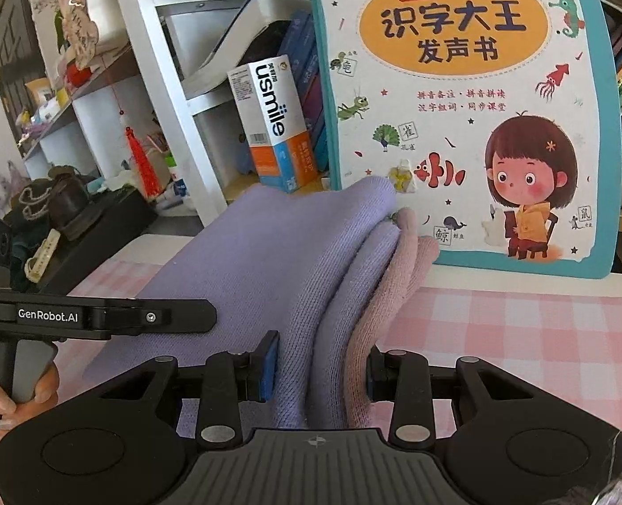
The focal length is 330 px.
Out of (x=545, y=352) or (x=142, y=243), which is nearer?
(x=545, y=352)

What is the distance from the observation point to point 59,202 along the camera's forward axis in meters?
0.415

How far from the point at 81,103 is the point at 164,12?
41.4cm

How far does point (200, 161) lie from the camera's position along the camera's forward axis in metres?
0.351

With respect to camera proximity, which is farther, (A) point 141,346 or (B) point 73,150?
(B) point 73,150

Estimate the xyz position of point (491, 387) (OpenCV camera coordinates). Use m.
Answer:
(0.048, 0.036, 0.073)

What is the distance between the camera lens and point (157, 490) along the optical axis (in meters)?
0.038

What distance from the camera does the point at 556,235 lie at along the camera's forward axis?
19.3cm

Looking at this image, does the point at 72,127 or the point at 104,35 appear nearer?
the point at 104,35

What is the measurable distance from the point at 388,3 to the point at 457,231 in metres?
0.188

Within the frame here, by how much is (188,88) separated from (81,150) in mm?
796

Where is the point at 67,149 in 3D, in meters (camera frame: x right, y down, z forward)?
(-0.768, -0.328, 0.802)

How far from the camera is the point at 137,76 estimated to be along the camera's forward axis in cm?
64.0

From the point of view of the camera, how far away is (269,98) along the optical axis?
298 millimetres

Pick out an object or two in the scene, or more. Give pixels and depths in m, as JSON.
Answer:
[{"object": "toothpaste box", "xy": [276, 122], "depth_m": 0.310}, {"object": "pink checked tablecloth", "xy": [548, 341], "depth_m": 0.161}]

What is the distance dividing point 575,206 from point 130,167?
0.749 meters

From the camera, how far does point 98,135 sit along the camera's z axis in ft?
1.939

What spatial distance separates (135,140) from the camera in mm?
438
